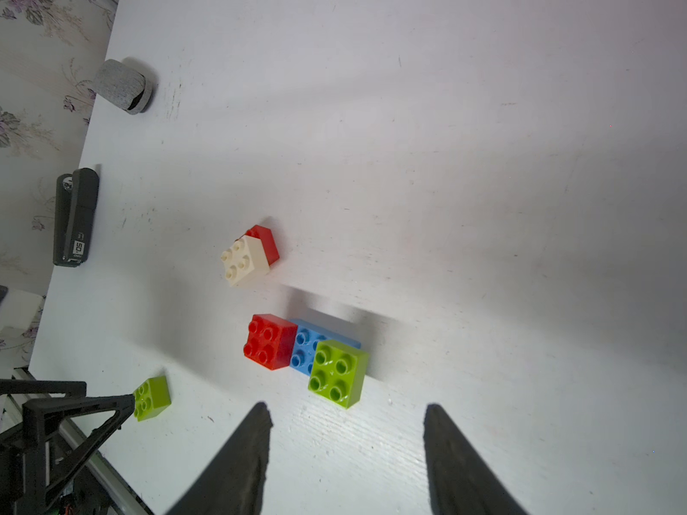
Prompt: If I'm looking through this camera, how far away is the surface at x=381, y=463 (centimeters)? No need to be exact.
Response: About 20 cm

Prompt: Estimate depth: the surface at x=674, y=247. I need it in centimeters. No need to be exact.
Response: About 15 cm

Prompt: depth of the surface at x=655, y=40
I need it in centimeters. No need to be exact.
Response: About 17 cm

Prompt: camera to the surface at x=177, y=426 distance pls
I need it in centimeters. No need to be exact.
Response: About 30 cm

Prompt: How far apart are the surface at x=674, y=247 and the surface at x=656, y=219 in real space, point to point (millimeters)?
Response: About 15 mm

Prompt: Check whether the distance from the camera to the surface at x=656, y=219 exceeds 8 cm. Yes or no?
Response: Yes

